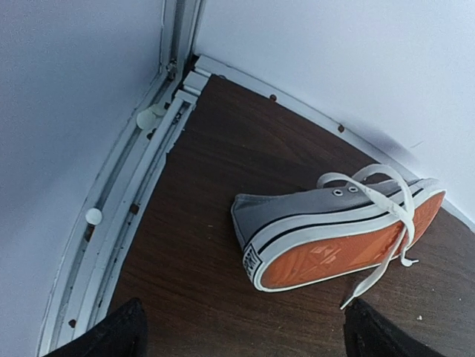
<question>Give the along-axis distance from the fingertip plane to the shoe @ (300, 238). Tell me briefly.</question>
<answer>About 63 mm, forward only.</answer>
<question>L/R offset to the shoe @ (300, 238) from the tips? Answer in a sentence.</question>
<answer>That's 34 mm right.</answer>
